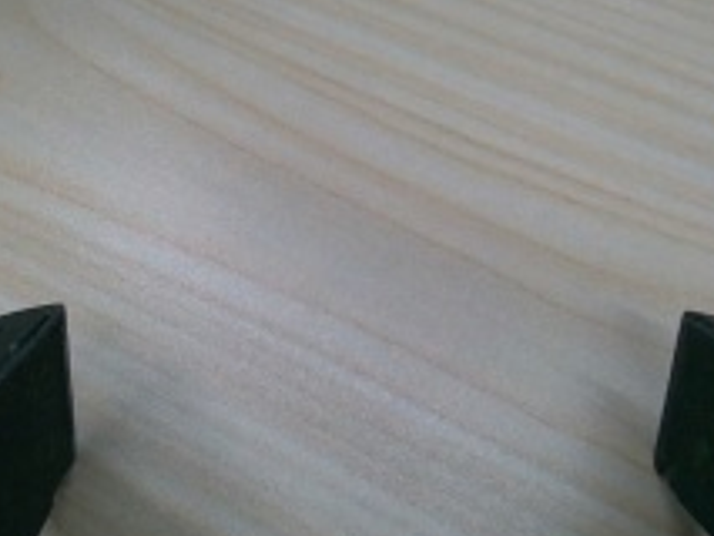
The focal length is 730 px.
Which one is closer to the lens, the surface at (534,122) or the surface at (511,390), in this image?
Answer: The surface at (511,390)
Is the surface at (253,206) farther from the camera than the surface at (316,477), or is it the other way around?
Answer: The surface at (253,206)
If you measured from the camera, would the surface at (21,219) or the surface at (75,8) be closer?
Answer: The surface at (21,219)
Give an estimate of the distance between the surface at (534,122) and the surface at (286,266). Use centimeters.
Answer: 5.5 centimeters
